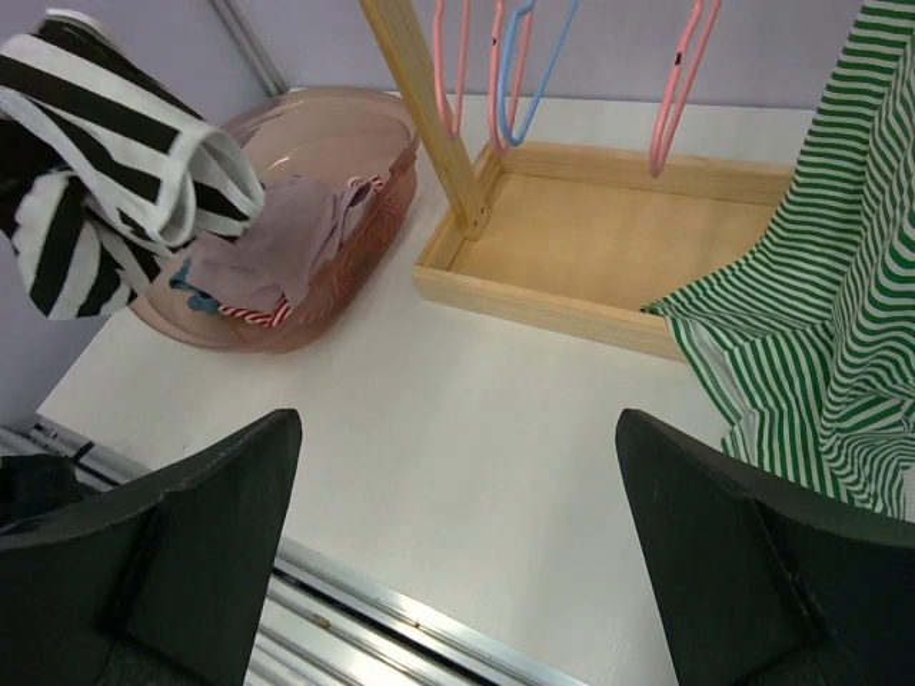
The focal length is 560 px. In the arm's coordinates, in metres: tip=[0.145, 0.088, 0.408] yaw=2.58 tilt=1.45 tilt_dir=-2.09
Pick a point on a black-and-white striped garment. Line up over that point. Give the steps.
Black-and-white striped garment: at (116, 172)
Spot straight below the gripper: (587, 616)
Gap right in the image ≈ -0.263 m
Gap up in the image ≈ 0.248 m
Image right, in the arm's axes = (cos(yaw), sin(yaw)) = (cos(2.58), sin(2.58)) = (-0.846, 0.533)
Image up, in the arm's axes = (-sin(yaw), cos(yaw)) = (-0.533, -0.846)
Move = gap right × image right + gap up × image up = -0.263 × (-0.846, 0.533) + 0.248 × (-0.533, -0.846) = (0.090, -0.350) m
New position = tip + move = (0.145, 0.088) + (0.090, -0.350) = (0.235, -0.262) m
Length of the move = √(0.090² + (-0.350)²) = 0.361 m
Lined up before the move (within 0.02 m)? 0.361 ≥ 0.02, so no
